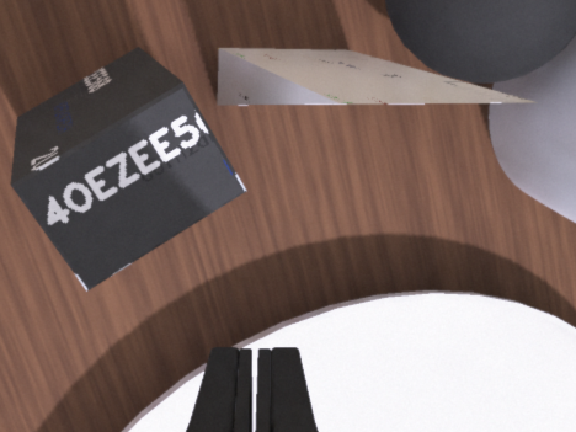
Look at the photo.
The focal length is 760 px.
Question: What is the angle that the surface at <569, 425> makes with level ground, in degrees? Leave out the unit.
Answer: 18

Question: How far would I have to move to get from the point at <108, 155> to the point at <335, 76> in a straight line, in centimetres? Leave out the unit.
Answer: 5.4

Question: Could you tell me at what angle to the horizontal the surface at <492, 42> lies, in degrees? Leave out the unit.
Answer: 37

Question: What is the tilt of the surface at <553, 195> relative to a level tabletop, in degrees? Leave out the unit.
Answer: 87

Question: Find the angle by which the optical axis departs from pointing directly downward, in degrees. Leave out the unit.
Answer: 26

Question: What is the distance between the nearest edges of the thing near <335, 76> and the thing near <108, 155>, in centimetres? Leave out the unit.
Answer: 1.1

